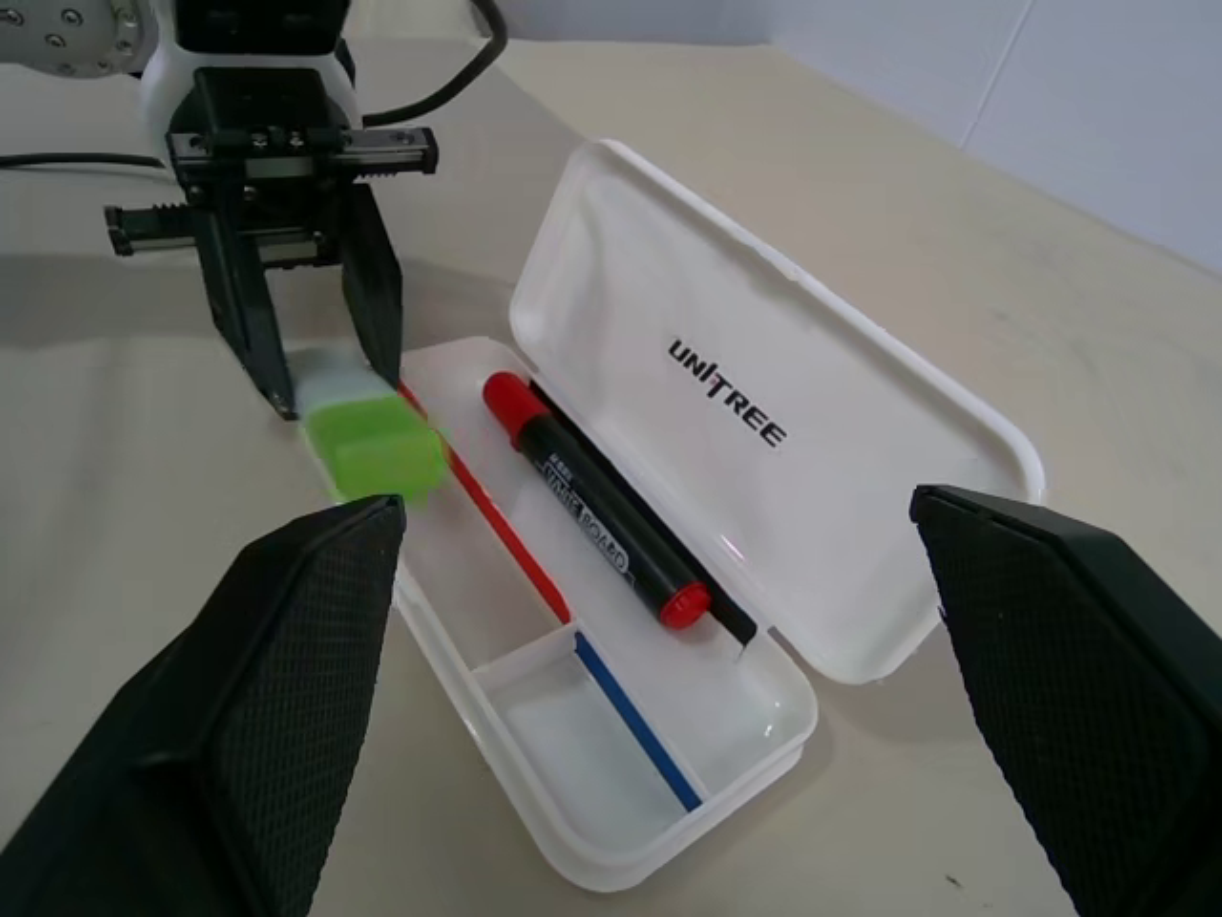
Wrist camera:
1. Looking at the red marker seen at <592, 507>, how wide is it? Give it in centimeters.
My estimate is 2 cm.
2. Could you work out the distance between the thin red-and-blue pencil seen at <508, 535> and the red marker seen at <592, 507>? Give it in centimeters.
Roughly 3 cm in a straight line.
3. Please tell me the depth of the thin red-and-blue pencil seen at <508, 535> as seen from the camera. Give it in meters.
It's about 0.25 m away.
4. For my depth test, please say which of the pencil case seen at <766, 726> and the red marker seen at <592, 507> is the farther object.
The red marker, I'd say.
